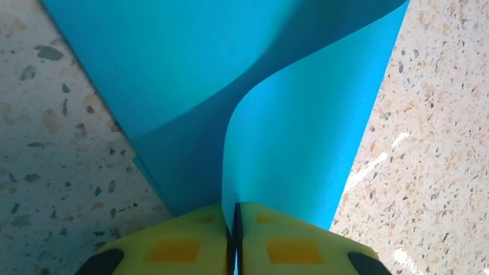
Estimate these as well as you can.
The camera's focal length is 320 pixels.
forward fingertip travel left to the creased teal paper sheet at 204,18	0.014 m
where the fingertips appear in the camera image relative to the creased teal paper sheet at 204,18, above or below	below
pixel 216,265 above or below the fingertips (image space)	below
